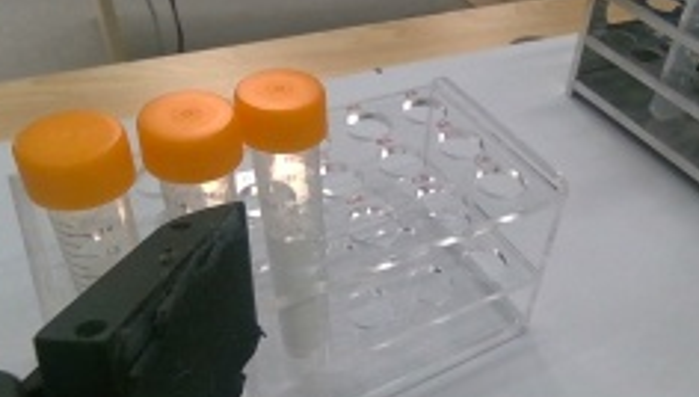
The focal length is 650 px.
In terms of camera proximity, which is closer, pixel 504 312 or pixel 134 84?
pixel 504 312

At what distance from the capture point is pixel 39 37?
77.60 inches

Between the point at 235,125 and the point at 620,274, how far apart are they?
200mm

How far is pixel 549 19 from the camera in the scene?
1.733 feet

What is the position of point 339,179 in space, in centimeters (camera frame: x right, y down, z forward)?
(-0.3, -0.6, 21.2)

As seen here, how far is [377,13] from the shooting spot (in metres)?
2.117

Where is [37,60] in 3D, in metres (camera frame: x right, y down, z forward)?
(-0.824, -0.366, 1.868)

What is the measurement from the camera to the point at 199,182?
14.3cm

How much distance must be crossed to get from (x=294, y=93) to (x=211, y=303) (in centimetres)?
7.6

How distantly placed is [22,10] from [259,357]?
7.280ft

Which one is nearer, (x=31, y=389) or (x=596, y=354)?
(x=31, y=389)

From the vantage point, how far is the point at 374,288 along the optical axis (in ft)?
0.674

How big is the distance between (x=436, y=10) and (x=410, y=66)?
5.954 ft

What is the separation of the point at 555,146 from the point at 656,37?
3.63 inches

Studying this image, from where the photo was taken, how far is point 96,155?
133 mm

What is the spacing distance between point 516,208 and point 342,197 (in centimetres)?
5.5

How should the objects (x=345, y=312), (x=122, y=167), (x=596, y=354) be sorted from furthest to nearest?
(x=596, y=354) → (x=345, y=312) → (x=122, y=167)

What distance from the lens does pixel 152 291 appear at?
0.246 ft

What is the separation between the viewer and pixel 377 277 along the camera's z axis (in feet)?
0.609

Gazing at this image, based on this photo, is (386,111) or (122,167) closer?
(122,167)

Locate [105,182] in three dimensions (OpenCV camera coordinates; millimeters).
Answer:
(-48, -3, 135)

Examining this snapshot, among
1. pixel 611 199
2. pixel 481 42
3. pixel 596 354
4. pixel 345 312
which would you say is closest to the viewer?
pixel 345 312

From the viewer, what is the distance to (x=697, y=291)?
0.264 m
